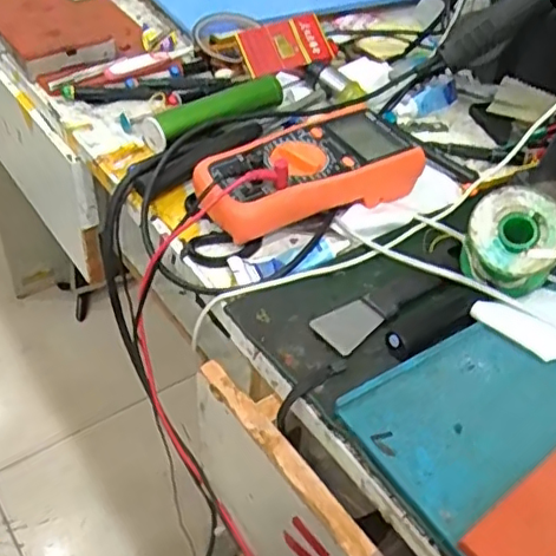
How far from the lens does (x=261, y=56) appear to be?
0.695 meters

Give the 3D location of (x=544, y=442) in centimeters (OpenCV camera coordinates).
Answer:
(15.8, 9.7, 40.3)

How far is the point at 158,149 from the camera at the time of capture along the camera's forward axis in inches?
24.58

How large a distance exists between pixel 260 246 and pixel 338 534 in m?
0.229

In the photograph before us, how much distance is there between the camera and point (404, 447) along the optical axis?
0.400 metres

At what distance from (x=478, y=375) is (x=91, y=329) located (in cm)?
120.5

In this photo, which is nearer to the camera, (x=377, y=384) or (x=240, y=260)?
(x=377, y=384)

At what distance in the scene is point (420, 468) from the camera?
0.392 meters

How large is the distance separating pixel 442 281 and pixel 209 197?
0.182 meters

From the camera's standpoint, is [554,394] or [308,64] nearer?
[554,394]

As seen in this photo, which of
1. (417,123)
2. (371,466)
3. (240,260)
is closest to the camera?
(371,466)

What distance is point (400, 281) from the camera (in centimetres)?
50.5

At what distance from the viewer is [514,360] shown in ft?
1.489

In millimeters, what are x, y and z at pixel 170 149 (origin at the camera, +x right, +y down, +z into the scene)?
(-92, -110, 585)

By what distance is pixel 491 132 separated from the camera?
0.700 m

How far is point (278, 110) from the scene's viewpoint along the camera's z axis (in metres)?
0.669

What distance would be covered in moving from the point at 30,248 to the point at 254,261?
102.7 cm

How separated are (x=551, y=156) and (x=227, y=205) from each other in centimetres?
28.6

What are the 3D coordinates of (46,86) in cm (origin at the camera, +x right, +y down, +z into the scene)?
(-23.2, -19.2, 68.7)

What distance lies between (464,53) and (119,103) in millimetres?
341

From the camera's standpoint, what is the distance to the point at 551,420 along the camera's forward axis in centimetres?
41.5

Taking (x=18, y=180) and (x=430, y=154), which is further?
(x=18, y=180)

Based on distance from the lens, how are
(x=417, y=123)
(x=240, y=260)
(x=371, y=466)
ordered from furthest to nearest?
(x=417, y=123) > (x=240, y=260) > (x=371, y=466)
